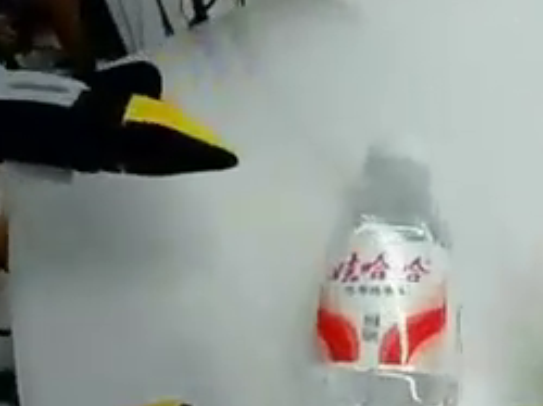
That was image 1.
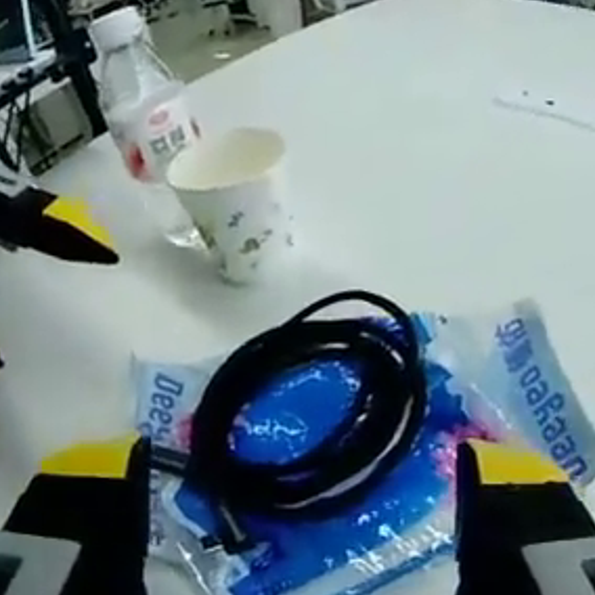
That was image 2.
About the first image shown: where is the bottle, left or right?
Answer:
right
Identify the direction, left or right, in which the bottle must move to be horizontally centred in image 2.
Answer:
right
